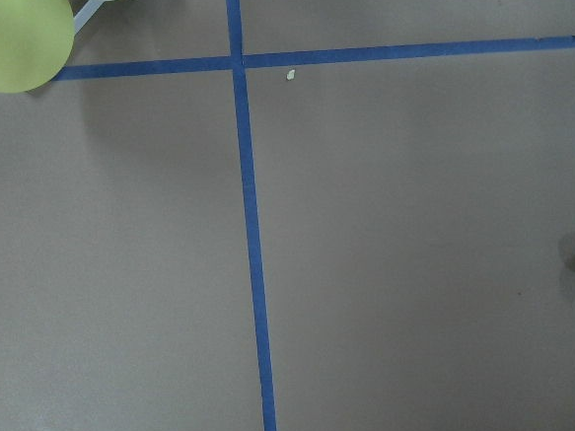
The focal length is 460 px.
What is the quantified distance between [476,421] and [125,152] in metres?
0.358

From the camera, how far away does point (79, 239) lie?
0.346m

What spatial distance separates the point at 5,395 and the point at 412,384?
0.321m

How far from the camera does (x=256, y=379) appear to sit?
14.32 inches

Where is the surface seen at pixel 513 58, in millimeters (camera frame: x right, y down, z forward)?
(177, -123, 362)

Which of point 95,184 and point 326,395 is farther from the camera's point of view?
point 326,395

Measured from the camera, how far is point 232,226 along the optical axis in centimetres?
35.4

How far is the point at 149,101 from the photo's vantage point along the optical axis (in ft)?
1.126

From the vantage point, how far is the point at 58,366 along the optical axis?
35.1 cm

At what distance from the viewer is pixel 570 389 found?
0.385 meters

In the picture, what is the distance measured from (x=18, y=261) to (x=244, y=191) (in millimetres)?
177

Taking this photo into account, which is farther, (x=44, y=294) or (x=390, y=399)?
(x=390, y=399)

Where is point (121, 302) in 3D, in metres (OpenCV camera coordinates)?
(-0.127, 0.067, 0.352)

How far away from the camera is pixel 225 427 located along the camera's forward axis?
36.4 centimetres

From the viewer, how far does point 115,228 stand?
0.348 meters

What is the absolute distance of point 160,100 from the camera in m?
0.344

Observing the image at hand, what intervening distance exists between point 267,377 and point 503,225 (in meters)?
0.226

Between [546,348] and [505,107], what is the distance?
203 millimetres

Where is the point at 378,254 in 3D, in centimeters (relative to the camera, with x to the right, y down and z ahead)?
(7.2, 3.1, 36.4)

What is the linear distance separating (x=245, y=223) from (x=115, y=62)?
0.152m
